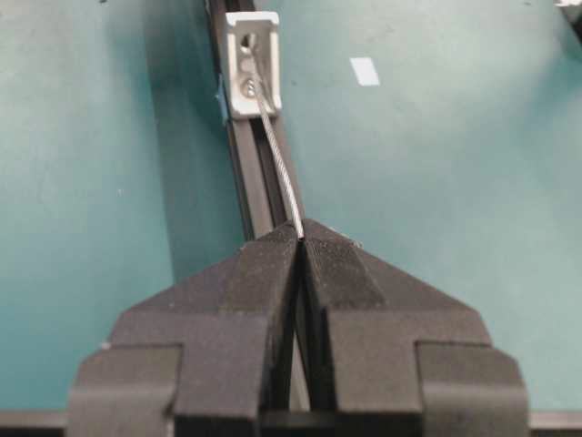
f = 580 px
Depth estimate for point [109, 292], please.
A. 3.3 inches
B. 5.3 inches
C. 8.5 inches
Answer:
C.
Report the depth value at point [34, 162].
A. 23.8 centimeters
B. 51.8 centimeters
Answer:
A.
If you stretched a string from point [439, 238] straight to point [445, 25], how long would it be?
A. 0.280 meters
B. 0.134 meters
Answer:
B.
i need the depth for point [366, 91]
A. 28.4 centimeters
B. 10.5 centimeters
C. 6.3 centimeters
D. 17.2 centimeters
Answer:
A.
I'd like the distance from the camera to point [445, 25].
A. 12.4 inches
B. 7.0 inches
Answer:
A.
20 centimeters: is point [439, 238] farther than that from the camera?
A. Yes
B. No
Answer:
A.
